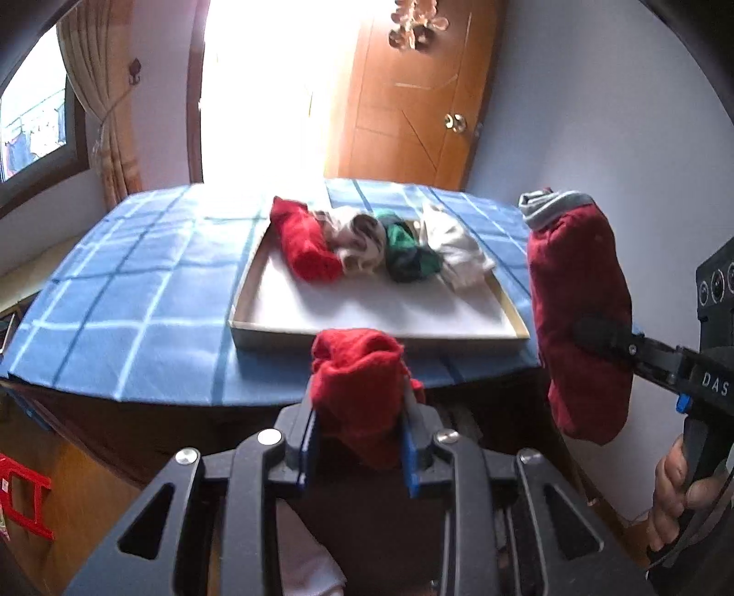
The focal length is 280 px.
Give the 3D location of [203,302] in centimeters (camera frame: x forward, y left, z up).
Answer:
(27.7, 17.2, 1.2)

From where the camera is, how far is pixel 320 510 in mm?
261

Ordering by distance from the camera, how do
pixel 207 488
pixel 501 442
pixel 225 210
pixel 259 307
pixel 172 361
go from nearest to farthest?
pixel 207 488, pixel 172 361, pixel 259 307, pixel 501 442, pixel 225 210

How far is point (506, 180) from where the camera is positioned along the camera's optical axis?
2.669 ft

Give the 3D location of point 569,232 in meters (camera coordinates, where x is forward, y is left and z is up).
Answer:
(0.111, -0.109, 0.042)

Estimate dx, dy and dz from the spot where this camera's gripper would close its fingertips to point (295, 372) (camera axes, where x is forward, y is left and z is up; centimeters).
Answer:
(10.1, 5.4, -1.5)

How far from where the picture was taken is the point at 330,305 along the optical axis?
0.303 meters

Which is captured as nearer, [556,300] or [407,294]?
[556,300]

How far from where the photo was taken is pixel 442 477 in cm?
6.6

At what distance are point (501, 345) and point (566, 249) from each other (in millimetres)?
174

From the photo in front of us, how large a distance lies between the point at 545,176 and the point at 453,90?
432 millimetres

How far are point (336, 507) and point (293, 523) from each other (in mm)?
55

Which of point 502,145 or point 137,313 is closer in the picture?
point 137,313

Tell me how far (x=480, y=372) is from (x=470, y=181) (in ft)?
3.012

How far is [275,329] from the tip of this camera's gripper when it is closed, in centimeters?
12.3

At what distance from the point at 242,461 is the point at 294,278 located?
0.911 feet

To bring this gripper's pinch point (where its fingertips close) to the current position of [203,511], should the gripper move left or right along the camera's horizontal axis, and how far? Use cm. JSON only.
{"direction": "left", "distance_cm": 4.2}

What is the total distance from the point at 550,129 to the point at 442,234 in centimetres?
73.5

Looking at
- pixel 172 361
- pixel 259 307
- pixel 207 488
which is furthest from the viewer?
pixel 259 307

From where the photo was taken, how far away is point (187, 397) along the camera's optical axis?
0.193m

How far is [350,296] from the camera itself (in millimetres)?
318

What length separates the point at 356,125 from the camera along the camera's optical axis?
116.0cm

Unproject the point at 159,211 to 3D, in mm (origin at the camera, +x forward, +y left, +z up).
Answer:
(432, 401, 205)

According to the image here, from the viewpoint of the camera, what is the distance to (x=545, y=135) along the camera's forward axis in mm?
623

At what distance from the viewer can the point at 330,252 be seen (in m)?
0.321

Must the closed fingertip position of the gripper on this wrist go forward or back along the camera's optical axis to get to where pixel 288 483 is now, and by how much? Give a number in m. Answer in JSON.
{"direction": "back", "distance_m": 0.067}

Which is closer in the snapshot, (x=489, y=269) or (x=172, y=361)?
(x=172, y=361)
